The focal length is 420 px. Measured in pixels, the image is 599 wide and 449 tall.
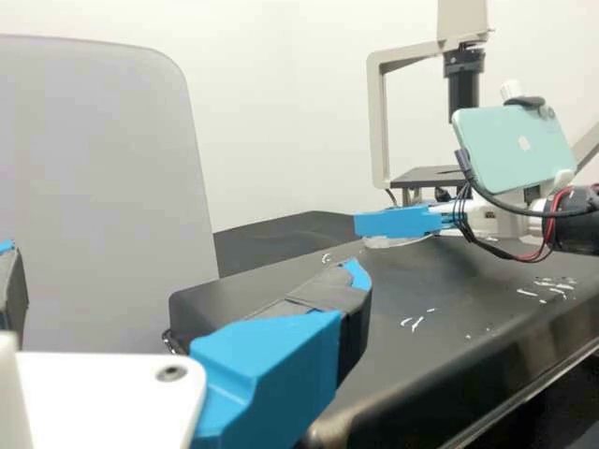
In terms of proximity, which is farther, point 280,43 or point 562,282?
point 280,43

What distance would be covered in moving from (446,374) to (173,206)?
0.30 meters

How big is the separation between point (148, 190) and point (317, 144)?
3.177 ft

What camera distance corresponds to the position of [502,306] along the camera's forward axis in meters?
0.32

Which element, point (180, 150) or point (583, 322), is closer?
point (583, 322)

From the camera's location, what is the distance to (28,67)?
0.35m

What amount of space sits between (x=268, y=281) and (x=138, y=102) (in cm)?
21.4

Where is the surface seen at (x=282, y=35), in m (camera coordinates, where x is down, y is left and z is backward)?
(-0.593, 0.047, -1.308)

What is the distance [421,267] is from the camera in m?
0.41

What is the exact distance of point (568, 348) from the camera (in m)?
0.32

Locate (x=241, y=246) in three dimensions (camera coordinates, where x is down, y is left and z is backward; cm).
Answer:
(5.1, 13.7, -103.4)

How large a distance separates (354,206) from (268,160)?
1.004ft

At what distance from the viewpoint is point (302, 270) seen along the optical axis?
1.461 feet

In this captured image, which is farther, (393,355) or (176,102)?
(176,102)

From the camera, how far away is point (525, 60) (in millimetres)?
849

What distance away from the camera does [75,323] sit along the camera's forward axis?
37.7cm

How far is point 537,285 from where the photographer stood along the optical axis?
0.35 metres

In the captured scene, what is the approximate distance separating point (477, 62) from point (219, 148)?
2.524 feet

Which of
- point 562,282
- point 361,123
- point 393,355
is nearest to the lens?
point 393,355

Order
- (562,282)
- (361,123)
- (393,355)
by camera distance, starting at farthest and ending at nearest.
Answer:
(361,123) > (562,282) > (393,355)

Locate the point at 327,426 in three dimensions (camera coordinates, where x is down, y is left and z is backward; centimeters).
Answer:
(10.0, -1.5, -21.1)

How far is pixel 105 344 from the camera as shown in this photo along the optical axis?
1.288ft

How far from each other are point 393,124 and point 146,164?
840 millimetres
